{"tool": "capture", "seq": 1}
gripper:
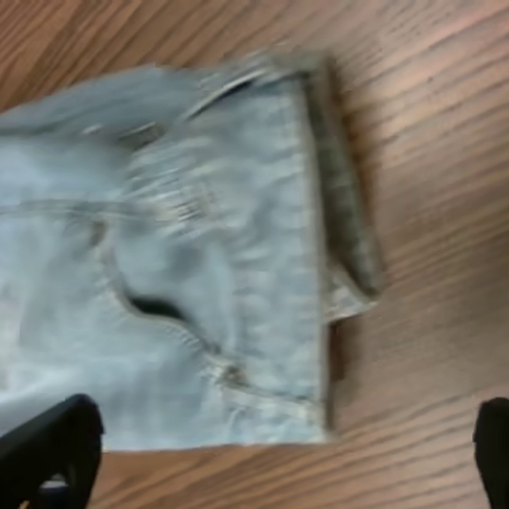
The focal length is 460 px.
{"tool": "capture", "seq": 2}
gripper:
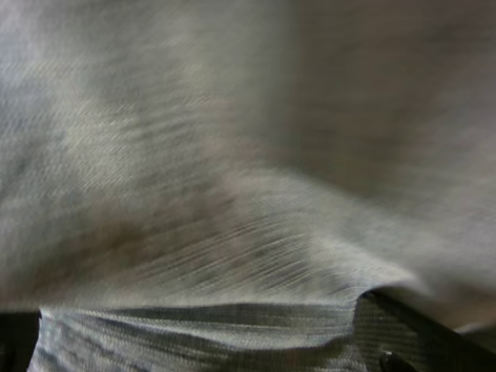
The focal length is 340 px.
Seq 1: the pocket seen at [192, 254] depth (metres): 0.25
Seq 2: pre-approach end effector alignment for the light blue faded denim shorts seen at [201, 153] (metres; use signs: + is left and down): [+0.00, -0.04]
